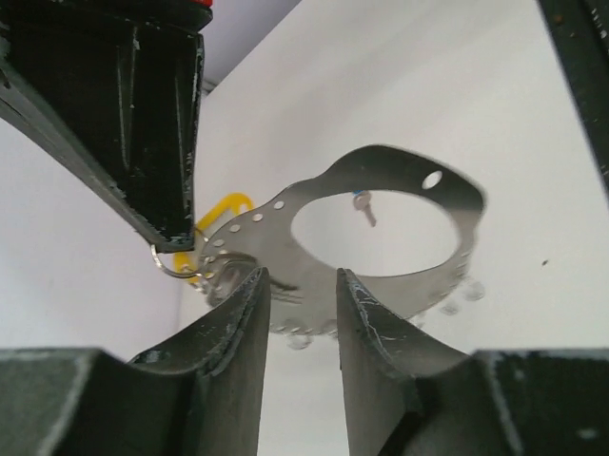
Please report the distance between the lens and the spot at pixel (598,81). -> Its depth is about 0.337 m.
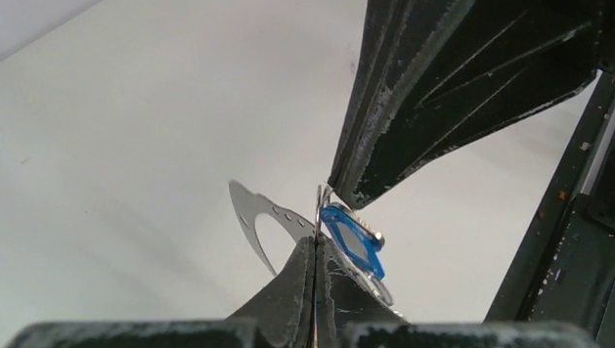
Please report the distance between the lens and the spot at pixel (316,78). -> Its depth is about 0.588 m.
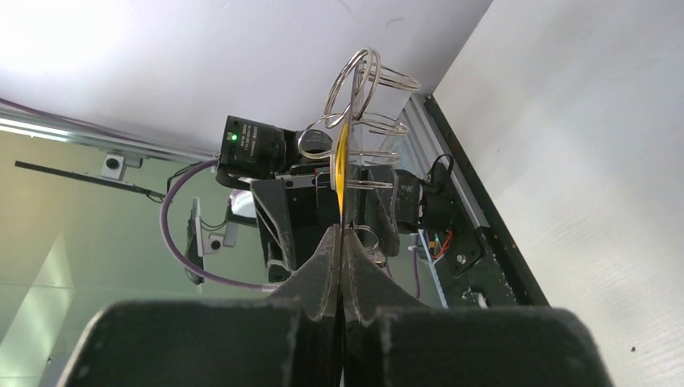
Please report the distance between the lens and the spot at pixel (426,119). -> Its depth is about 0.694 m.
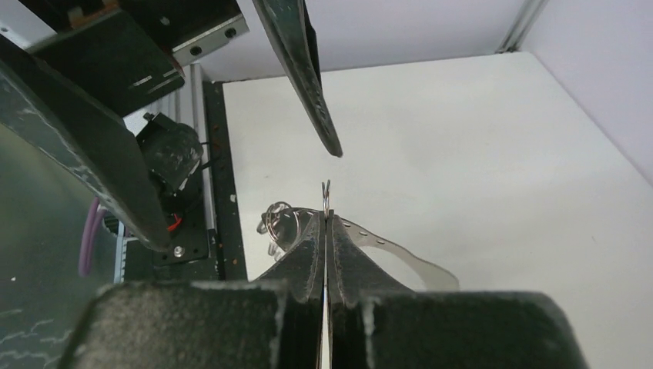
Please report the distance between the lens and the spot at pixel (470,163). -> Its depth is about 0.575 m.
